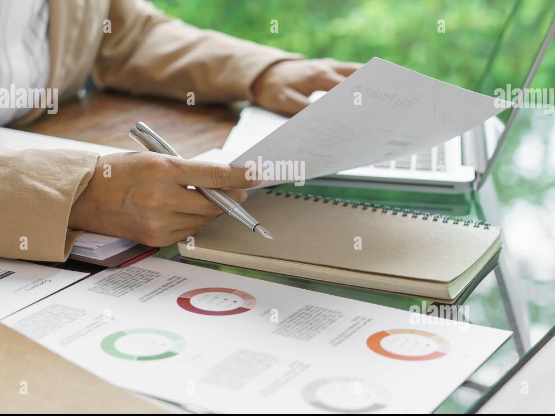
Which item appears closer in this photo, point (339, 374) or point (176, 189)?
point (339, 374)

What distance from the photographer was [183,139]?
111 cm

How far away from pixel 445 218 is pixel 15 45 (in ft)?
2.24

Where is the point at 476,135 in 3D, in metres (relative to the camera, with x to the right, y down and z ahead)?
(0.29, -0.10, 1.10)

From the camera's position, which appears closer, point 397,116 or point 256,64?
point 397,116

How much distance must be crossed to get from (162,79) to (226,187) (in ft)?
2.11

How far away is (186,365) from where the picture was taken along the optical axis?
547mm

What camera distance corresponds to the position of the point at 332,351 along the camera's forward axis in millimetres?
570

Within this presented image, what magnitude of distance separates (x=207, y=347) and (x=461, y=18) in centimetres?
307

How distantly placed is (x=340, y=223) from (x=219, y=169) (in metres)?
0.15

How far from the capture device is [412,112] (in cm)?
72

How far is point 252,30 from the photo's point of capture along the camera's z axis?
3.79m

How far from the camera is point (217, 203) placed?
0.73 meters

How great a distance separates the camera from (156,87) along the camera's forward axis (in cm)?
134

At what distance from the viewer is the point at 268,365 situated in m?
0.55

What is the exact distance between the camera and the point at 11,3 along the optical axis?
1070mm

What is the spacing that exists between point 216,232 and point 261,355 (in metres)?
0.24

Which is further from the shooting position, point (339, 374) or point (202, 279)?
point (202, 279)

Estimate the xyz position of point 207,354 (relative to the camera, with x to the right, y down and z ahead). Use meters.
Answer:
(-0.05, 0.11, 0.56)

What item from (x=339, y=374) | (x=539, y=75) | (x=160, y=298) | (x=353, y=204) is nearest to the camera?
(x=339, y=374)

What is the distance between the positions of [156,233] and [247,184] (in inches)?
3.9

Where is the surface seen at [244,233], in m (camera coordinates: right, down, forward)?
(-0.03, 0.03, 0.77)

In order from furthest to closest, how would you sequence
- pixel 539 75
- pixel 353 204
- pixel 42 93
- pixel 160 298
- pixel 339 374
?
pixel 539 75
pixel 42 93
pixel 353 204
pixel 160 298
pixel 339 374
